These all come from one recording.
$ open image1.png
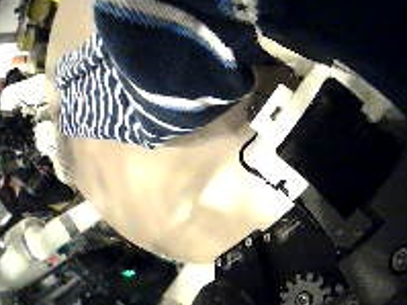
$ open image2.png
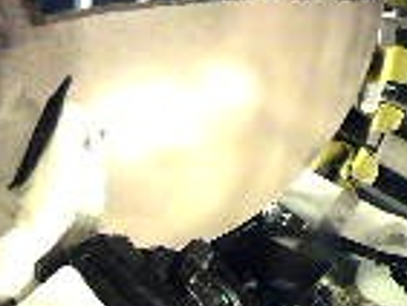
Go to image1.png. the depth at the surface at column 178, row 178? 21.6 cm
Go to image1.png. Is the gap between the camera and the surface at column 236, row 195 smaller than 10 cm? no
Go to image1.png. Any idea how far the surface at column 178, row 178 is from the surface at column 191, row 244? 13.4 cm
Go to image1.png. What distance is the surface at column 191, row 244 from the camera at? 25.5 cm
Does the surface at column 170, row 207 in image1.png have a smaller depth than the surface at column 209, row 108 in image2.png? no
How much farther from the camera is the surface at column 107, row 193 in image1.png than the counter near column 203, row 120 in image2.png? 17.4 cm
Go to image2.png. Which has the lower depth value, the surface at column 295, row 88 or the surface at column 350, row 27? the surface at column 295, row 88
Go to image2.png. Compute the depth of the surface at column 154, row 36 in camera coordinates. 10.0 cm
